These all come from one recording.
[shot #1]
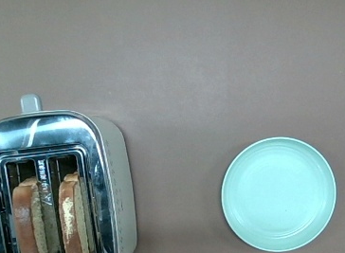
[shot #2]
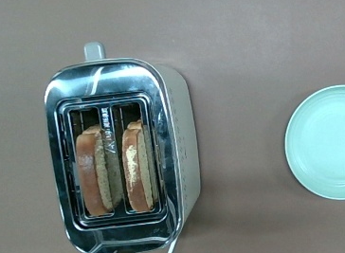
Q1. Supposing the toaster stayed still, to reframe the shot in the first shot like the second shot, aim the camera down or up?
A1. Down

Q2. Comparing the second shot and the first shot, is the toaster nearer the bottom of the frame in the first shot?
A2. Yes

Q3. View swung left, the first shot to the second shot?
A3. Yes

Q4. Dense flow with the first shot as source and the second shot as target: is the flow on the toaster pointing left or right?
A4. Right

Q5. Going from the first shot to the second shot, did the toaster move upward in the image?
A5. Yes

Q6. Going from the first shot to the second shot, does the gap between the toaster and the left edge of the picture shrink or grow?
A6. Grow

